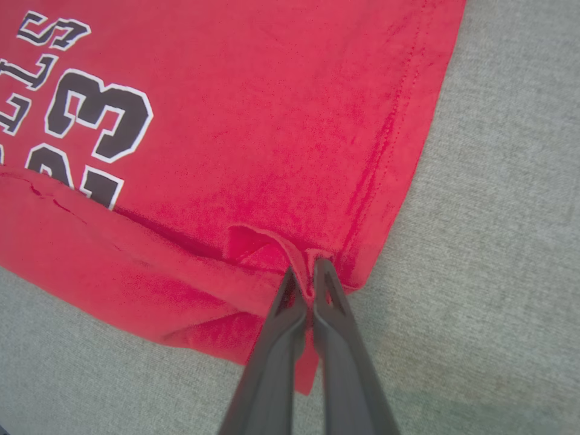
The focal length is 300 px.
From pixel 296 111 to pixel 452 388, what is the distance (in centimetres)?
13.5

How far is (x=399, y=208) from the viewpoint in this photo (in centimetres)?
12.3

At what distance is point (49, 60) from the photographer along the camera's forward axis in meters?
0.198

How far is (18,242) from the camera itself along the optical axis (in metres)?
0.165

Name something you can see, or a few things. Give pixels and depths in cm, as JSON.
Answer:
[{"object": "red hem", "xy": [280, 241], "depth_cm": 12.0}]

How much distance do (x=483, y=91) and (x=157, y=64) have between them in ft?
0.538

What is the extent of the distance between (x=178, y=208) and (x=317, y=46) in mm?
103

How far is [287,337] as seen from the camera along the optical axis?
6.9 cm

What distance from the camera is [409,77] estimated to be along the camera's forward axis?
0.438ft

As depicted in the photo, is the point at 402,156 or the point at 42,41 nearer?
the point at 402,156

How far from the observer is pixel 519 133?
0.121m

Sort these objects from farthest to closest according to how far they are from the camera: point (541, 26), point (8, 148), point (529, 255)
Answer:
point (8, 148)
point (541, 26)
point (529, 255)

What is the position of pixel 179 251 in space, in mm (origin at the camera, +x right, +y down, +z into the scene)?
(-51, 16, 139)

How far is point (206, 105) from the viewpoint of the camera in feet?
0.514

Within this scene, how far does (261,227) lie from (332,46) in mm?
92

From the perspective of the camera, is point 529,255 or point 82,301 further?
point 82,301

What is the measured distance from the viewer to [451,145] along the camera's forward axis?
126 millimetres

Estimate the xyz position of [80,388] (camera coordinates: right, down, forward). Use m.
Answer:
(-0.111, 0.090, 0.153)
